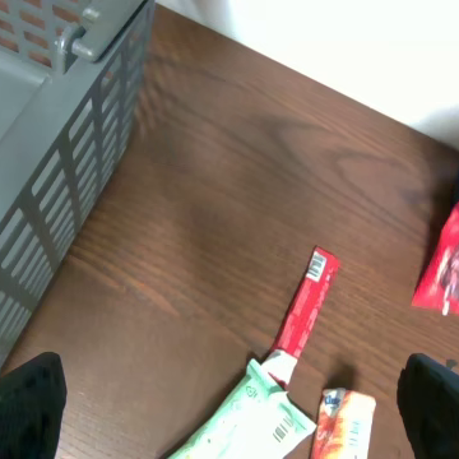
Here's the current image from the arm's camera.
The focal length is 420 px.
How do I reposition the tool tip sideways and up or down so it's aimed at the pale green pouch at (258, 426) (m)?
0.027 right and 0.247 down
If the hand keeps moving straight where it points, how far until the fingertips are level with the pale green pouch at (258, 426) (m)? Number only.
0.183
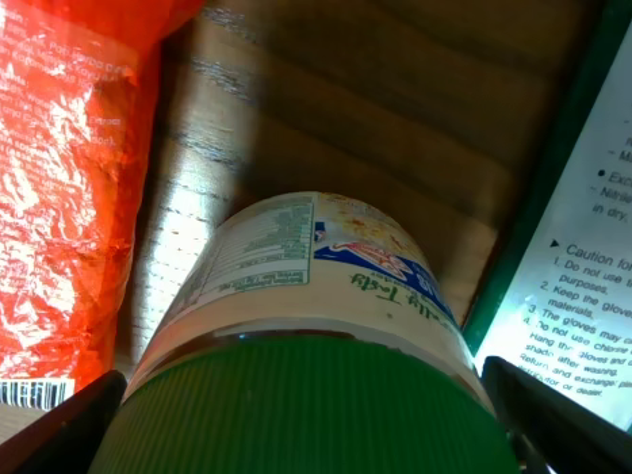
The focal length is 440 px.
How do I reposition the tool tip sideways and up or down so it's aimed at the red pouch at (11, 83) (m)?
0.049 left and 0.065 up
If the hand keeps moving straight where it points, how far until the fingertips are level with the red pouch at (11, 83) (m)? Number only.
0.008
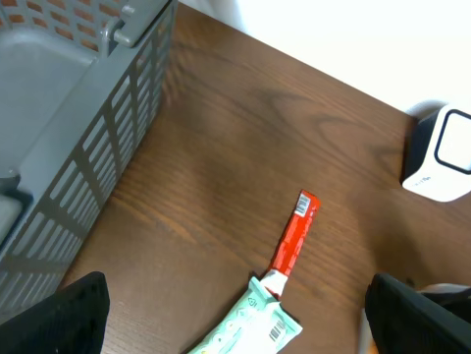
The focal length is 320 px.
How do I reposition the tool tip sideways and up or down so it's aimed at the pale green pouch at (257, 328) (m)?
0.027 right and 0.247 down
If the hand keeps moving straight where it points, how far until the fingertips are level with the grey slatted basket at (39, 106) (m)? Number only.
0.334
